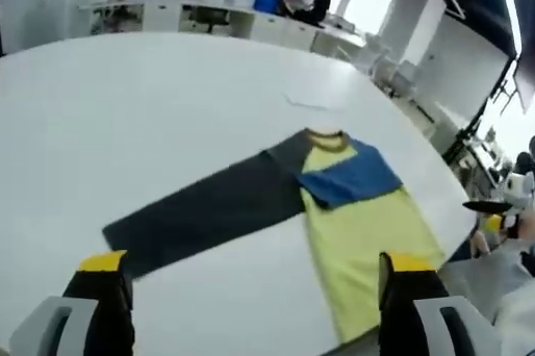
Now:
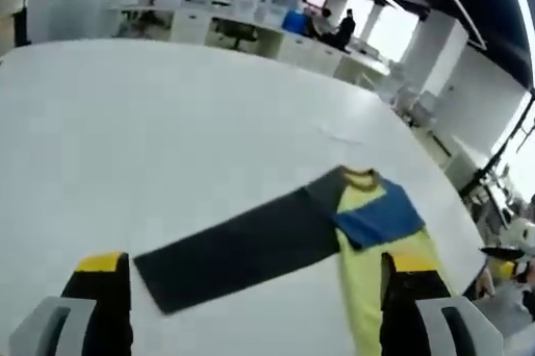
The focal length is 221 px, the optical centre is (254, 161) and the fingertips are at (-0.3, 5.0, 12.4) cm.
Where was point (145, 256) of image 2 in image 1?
[112, 225]
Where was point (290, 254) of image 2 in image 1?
[254, 214]
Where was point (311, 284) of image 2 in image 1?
[279, 243]
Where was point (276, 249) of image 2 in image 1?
[238, 209]
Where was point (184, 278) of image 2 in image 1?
[150, 242]
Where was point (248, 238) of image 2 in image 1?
[211, 201]
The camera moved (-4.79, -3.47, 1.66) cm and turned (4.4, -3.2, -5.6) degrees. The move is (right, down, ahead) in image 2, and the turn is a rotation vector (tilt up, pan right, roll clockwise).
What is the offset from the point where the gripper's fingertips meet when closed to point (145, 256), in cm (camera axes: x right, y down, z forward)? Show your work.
Same point in image 1: (112, 225)
Lens distortion: too large to triangulate
Depth ≈ 24.8 cm
Right of the camera ≈ -14.5 cm
Down from the camera ≈ 12.6 cm
Offset = (right, down, depth) - fingertips = (-14.5, 12.6, 24.8) - (-0.3, 5.0, 12.4) = (-14.2, 7.6, 12.4) cm
Between the fingers? no
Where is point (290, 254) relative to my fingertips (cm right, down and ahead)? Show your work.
Same point in image 1: (254, 214)
Lens distortion: too large to triangulate
Depth ≈ 31.7 cm
Right of the camera ≈ 5.6 cm
Down from the camera ≈ 14.4 cm
Offset = (right, down, depth) - fingertips = (5.6, 14.4, 31.7) - (-0.3, 5.0, 12.4) = (5.9, 9.4, 19.3) cm
Between the fingers? no
